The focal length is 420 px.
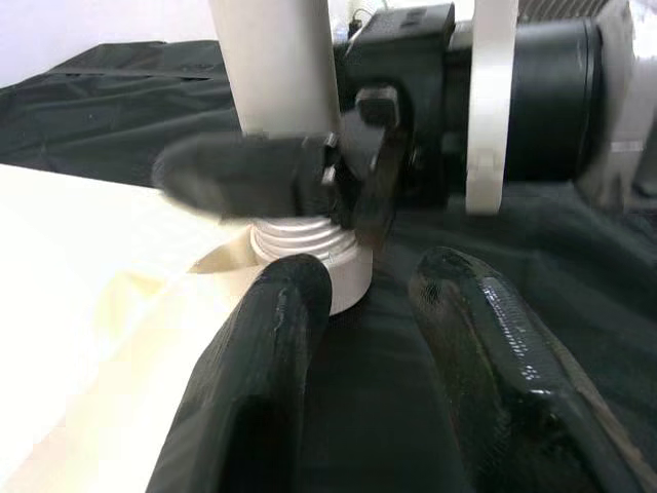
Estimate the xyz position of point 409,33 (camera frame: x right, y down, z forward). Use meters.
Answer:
(0.021, -0.056, 0.108)

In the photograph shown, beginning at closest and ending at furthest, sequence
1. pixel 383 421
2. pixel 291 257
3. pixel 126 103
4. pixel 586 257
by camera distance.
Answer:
pixel 291 257 → pixel 383 421 → pixel 586 257 → pixel 126 103

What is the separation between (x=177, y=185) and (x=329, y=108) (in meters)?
0.05

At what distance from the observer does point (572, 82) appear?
10.1cm

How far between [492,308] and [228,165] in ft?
0.26

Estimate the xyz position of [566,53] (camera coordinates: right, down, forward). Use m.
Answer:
(0.058, -0.048, 0.101)

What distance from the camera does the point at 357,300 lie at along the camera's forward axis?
0.591ft

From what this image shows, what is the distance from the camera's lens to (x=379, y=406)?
5.80 inches

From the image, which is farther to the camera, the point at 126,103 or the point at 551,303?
the point at 126,103

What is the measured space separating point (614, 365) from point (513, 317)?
124mm

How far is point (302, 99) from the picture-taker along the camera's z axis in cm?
11.8

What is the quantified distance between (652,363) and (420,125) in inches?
5.03

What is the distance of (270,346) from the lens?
6.3 centimetres

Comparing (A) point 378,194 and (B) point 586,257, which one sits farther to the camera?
(B) point 586,257

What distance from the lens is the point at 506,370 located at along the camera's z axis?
5.8 cm

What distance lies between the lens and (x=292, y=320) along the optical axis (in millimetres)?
68

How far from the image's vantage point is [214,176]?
0.12 meters

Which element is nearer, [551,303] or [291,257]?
[291,257]

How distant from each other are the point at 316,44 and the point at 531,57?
5.5 centimetres

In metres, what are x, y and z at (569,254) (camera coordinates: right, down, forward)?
(0.115, 0.003, 0.197)

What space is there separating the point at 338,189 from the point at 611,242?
0.522ft

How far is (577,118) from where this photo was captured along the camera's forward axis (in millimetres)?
103

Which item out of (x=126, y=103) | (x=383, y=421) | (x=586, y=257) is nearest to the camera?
(x=383, y=421)
